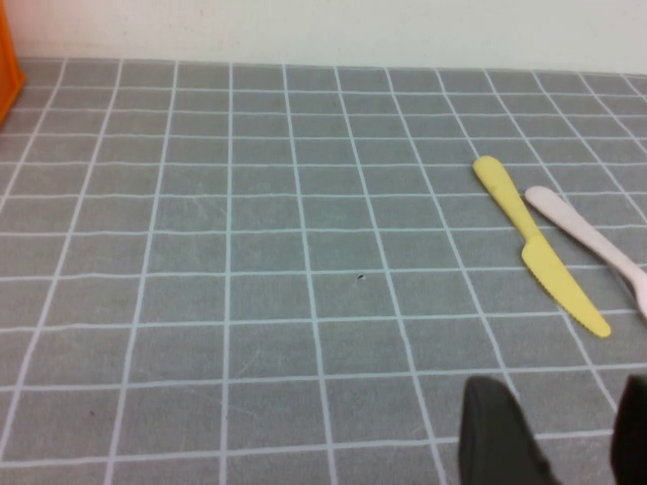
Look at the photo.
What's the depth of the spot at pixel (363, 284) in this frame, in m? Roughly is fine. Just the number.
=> 0.38
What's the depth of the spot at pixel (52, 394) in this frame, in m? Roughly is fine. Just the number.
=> 0.30
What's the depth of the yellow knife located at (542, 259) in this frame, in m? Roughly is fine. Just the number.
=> 0.40
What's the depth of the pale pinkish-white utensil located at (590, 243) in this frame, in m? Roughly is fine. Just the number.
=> 0.41
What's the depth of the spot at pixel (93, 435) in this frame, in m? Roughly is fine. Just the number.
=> 0.29
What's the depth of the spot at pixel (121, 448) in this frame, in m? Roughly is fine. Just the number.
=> 0.29
